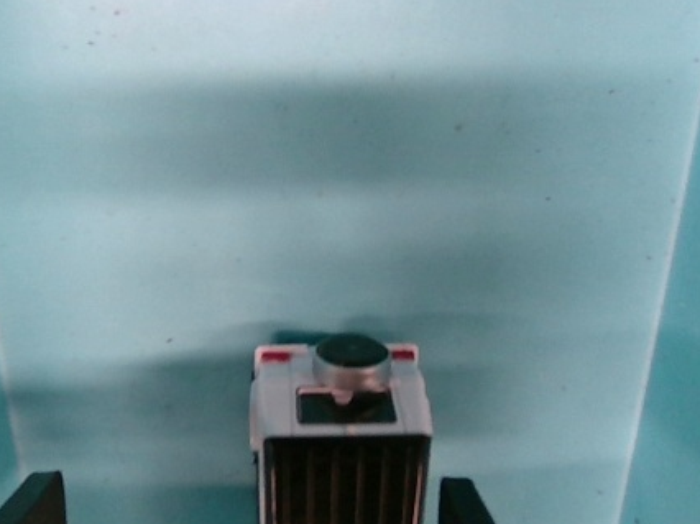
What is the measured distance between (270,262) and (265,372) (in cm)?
3.5

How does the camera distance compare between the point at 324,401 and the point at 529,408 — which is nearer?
the point at 324,401

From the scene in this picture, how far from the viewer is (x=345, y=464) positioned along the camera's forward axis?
0.161m

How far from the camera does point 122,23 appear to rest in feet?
0.552

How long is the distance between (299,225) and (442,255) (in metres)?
0.046

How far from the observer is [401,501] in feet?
0.547

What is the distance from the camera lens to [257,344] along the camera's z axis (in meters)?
0.206

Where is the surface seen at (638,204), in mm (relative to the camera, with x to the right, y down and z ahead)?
(90, -18, 205)

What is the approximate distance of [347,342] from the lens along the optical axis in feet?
0.618

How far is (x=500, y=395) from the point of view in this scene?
8.81 inches

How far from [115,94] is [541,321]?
0.496 ft

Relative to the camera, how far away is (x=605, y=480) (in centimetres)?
24.2

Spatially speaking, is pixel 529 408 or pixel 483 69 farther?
pixel 529 408

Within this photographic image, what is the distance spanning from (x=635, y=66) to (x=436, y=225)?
7.3 centimetres

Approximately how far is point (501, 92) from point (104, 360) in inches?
5.87

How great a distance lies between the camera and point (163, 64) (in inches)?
6.82

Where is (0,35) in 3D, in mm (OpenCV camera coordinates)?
(-95, -62, 165)

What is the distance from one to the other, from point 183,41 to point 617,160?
133 millimetres

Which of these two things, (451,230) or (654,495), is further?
(654,495)

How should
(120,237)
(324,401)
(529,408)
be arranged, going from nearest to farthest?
(324,401)
(120,237)
(529,408)

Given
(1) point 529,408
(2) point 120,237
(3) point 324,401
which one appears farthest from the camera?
(1) point 529,408

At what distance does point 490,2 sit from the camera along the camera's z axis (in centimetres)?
17.9

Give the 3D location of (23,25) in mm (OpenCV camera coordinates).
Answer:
(-89, -64, 165)
